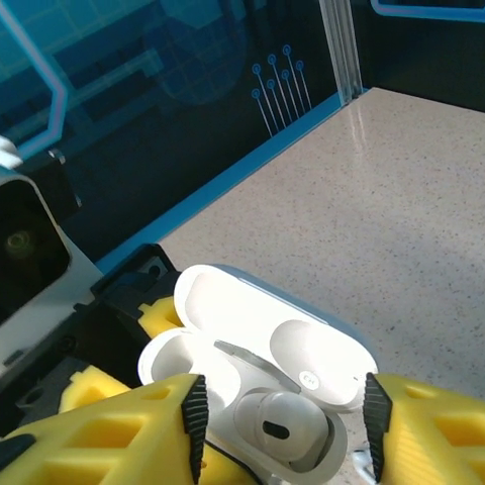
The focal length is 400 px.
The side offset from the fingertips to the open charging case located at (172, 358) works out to 3.2 centimeters left.
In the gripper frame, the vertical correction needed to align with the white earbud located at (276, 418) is 0.6 centimeters down.
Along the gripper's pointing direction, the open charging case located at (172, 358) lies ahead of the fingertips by 1.8 centimeters.
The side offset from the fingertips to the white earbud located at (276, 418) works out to 0.2 centimeters left.
